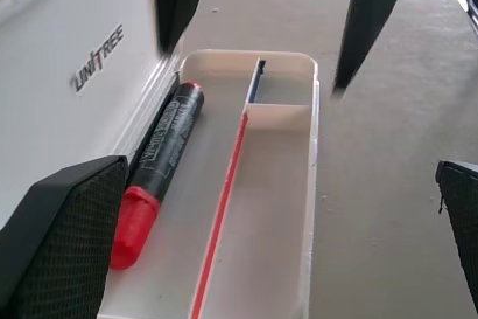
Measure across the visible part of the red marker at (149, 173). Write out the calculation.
True size: about 1.7 cm
Edges: (136, 168), (169, 182)
Size in pixels = sqrt((169 - 136)^2 + (182 - 168)^2) = 36 px
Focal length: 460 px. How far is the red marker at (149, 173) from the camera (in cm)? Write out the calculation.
Distance from the camera = focal length * true size / size in pixels = 460 * 1.7 / 36 = 21.7 cm
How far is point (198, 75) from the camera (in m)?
0.305
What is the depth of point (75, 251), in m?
0.072
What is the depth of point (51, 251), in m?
0.065
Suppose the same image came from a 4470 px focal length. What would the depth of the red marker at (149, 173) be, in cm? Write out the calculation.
Distance from the camera = focal length * true size / size in pixels = 4470 * 1.7 / 36 = 211.1 cm
